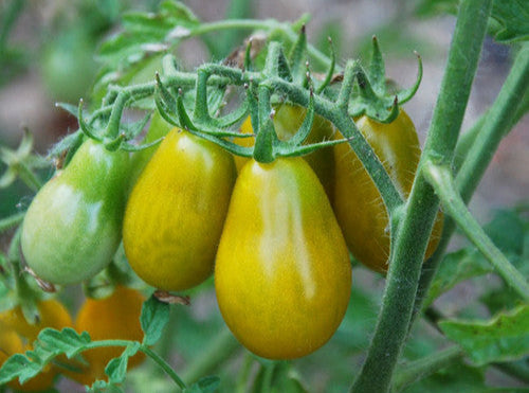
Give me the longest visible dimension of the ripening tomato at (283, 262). around 2 in
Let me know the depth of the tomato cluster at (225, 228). around 12 in
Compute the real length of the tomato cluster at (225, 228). around 4 in
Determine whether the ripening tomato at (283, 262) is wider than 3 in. no
